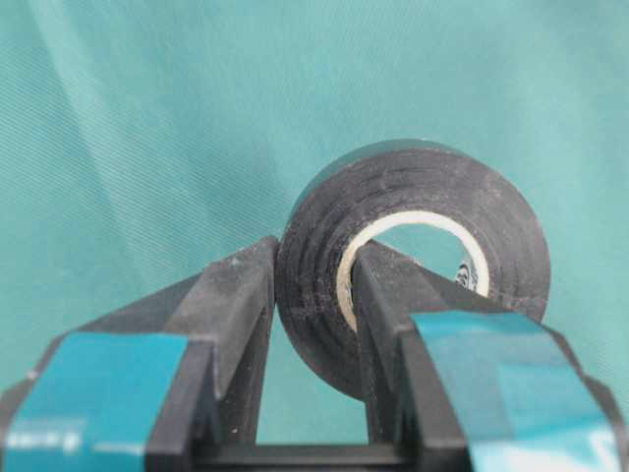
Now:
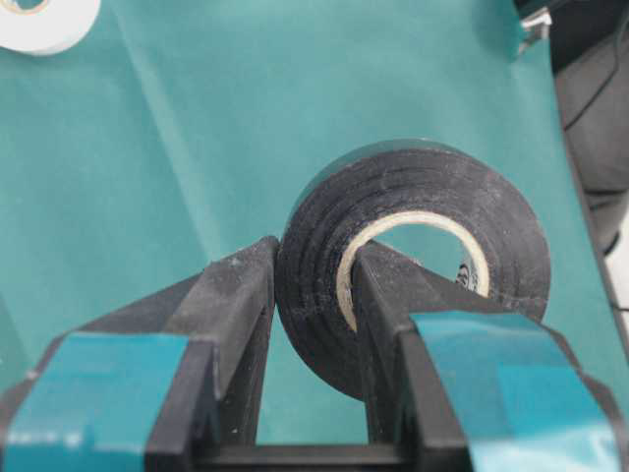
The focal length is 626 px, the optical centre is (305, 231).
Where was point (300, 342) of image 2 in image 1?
moved
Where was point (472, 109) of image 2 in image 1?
[573, 60]
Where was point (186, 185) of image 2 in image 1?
[114, 180]
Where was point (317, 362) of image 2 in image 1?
moved
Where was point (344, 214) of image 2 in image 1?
moved
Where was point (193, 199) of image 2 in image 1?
[125, 202]
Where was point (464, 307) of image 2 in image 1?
on the gripper
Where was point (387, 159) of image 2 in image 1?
moved
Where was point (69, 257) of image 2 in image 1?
out of view
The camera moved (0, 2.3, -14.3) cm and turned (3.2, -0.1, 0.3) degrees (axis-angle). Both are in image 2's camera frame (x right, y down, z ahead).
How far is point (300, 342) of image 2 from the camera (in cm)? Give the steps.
Same point in image 1: it moved, so can't triangulate
Depth ~ 14.9 cm
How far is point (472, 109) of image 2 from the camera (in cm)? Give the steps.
Same point in image 1: (573, 60)
Lens distortion: small
Corrected for the turn = (573, 60) rotated by (-3.2, 0.1, -0.3) degrees = (570, 96)
Shift in x = 570 - 472 = 98 px
Pixels from centre = 570 - 305 = 265 px
Depth = (focal length * move right - pixels from centre * move ahead) / shift = (626 * 0 - 265 * (-14.3)) / 98 = (0 - (-3789.5)) / 98 = 3789.5 / 98 = 38.7 cm
